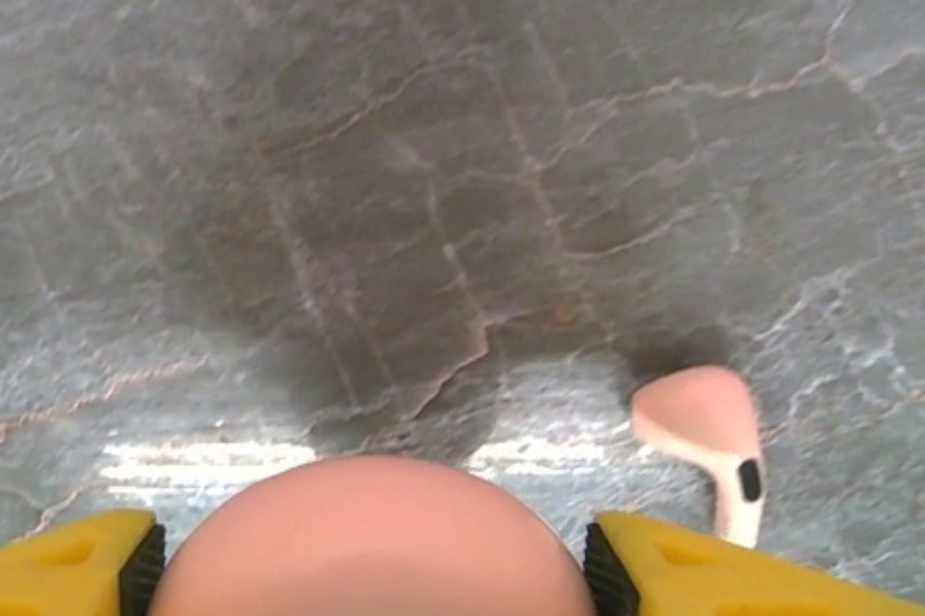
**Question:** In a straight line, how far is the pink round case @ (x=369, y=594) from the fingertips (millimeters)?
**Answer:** Roughly 21 mm.

